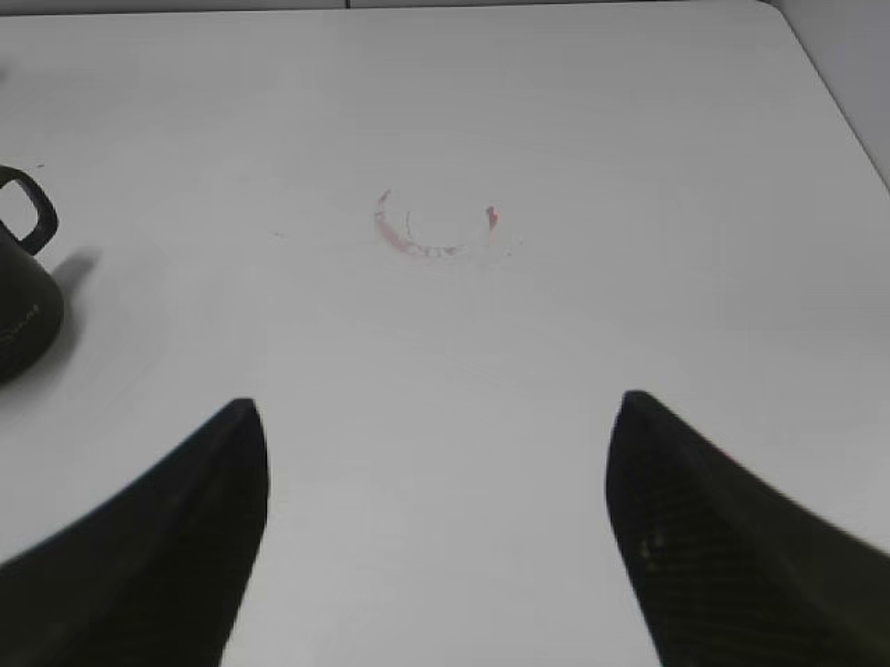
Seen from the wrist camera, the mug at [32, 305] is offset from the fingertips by 21.7cm to the left.
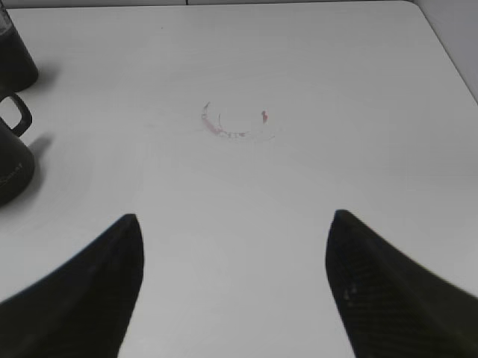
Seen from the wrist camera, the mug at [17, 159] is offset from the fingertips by 21.7cm to the left.
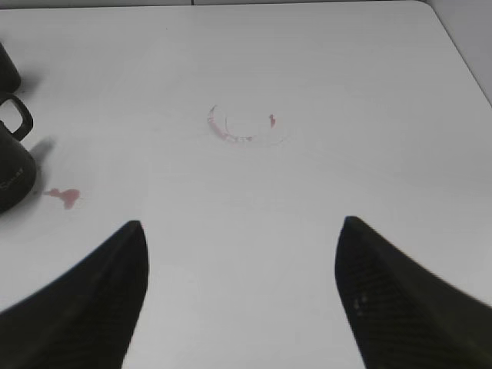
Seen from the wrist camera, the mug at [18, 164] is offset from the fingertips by 21.6cm to the left.
